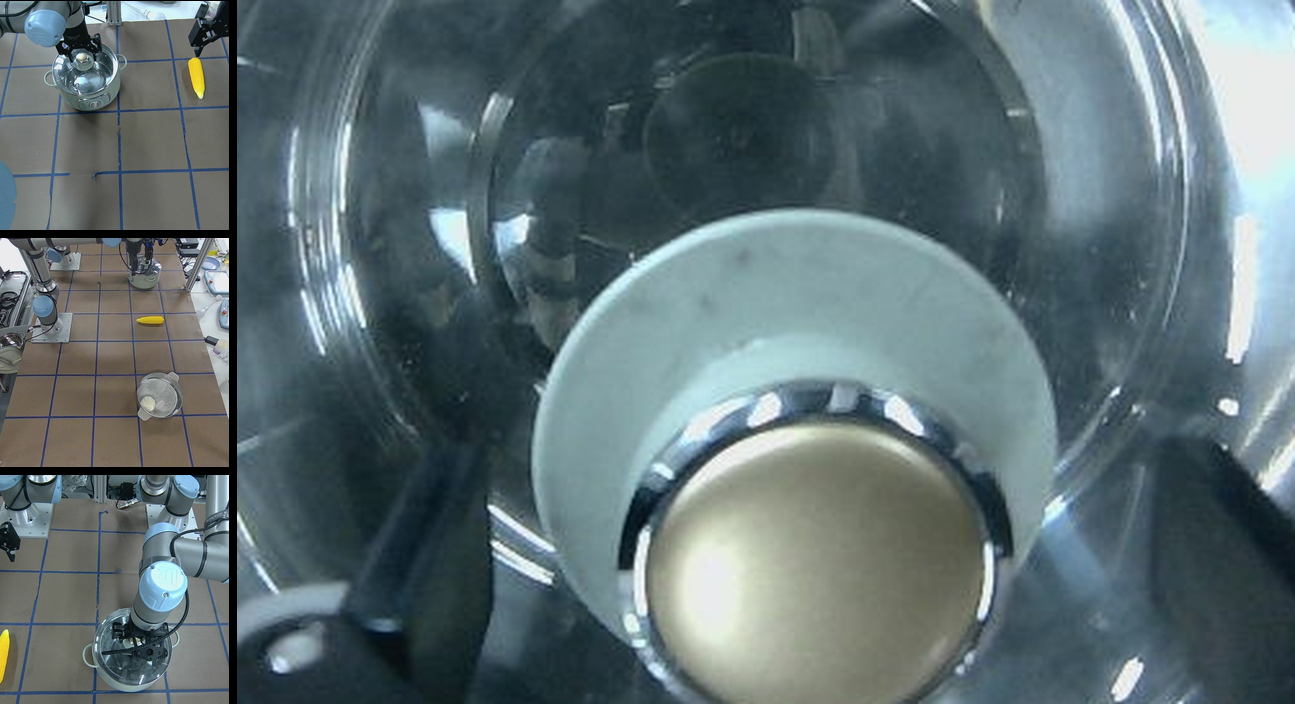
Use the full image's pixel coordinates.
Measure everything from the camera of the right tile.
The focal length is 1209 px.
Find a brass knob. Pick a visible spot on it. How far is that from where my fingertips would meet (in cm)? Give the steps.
Where the fingertips would meet: pixel (820, 486), depth ≈ 15.9 cm
Brass knob: pixel (832, 571), depth ≈ 13.6 cm
Ahead = object depth - fingertip depth = 13.6 - 15.9 = -2.3 cm
Right of the fingertips ≈ 0.0 cm
Down from the fingertips ≈ 0.4 cm
Total distance = √(ahead² + right² + down²) = √((-2.3)² + 0.0² + 0.4²) = 2.3 cm
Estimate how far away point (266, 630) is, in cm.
10.4
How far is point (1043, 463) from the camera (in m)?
0.163
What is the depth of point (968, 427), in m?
0.155
